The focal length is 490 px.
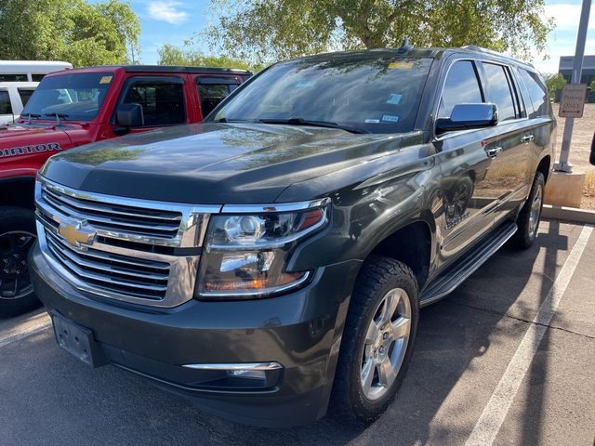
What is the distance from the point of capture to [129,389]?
9.78ft

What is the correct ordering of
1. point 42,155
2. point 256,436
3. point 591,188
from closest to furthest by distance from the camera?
point 256,436 → point 42,155 → point 591,188

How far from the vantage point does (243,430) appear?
8.58 ft

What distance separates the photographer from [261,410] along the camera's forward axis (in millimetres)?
2018

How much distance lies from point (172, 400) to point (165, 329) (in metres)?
1.12

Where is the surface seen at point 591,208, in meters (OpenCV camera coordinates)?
(4.36, -0.21, 7.32)

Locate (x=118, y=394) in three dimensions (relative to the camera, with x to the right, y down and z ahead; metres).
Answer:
(-1.07, 1.02, 2.94)

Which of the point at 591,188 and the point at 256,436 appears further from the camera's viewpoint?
the point at 591,188

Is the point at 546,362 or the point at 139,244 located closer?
the point at 139,244

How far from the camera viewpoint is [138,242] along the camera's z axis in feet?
6.72

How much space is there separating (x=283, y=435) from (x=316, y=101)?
2.12 m

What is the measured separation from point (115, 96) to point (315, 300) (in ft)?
12.2

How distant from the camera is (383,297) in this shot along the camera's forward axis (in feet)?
7.88

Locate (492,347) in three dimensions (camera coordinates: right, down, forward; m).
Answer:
(1.38, 0.88, 3.49)

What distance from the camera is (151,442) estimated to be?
99.6 inches

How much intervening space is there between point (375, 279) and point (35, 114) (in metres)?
4.49

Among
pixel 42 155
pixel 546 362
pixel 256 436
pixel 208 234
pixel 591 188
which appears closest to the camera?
pixel 208 234

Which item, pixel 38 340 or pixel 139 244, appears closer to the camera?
pixel 139 244

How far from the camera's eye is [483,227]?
393 centimetres

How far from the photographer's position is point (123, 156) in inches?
95.7

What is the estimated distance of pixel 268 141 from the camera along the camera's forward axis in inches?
107

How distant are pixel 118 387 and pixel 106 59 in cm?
2475

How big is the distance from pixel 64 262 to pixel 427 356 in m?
2.34
